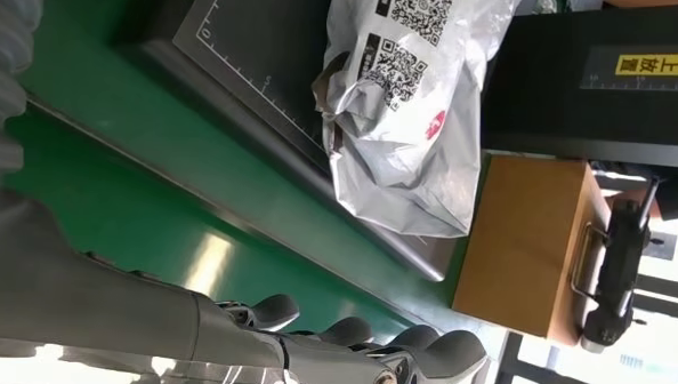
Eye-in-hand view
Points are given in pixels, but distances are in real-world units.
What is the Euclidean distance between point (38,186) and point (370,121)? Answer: Around 0.168 metres, point to point.
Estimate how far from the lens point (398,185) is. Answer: 0.335 metres.
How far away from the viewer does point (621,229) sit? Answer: Approximately 0.581 metres.
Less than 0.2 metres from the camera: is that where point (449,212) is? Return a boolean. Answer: False
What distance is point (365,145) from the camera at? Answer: Roughly 0.291 metres from the viewpoint.
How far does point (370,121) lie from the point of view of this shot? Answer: Around 0.269 metres.
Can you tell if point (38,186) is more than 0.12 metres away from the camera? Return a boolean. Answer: True
